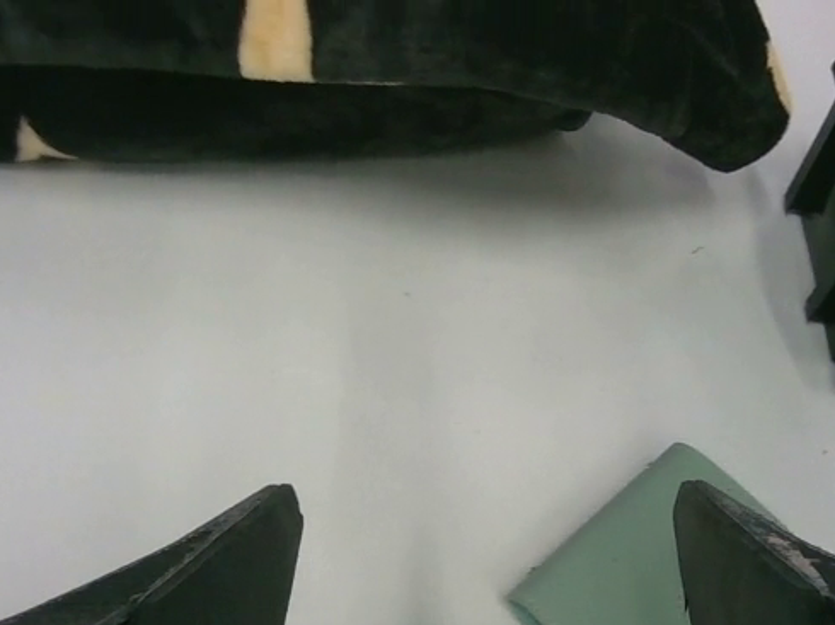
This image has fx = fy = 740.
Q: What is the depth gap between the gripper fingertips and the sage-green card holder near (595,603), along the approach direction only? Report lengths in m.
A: 0.036 m
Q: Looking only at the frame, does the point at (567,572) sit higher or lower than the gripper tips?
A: lower
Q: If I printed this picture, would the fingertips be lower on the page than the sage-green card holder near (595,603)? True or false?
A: false
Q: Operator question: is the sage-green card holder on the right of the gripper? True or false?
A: true
